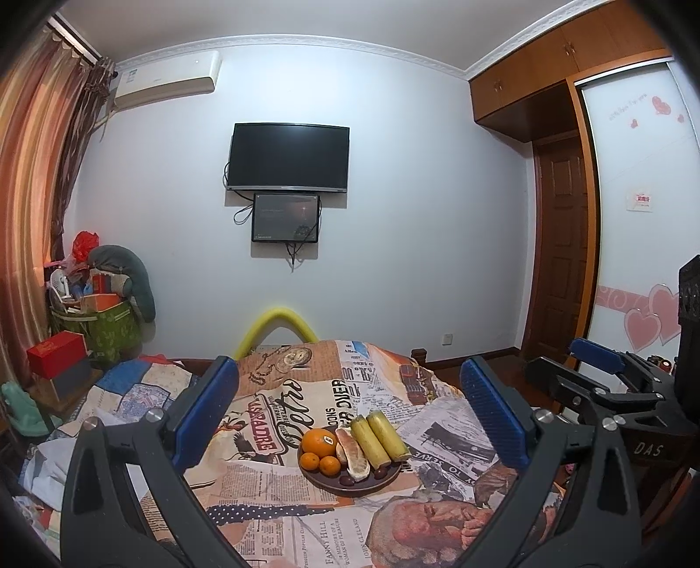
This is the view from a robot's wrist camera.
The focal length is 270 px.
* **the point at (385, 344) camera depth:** 1.9 m
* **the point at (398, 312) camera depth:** 1.9 m
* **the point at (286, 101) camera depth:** 1.4 m
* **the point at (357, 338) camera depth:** 1.8 m
